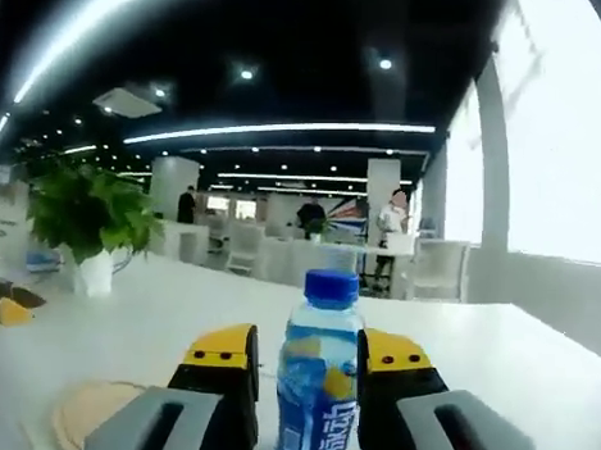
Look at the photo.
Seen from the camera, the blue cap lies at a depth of 179 mm.
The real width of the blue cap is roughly 37 mm.
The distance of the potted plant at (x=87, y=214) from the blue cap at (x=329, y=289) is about 535 mm.
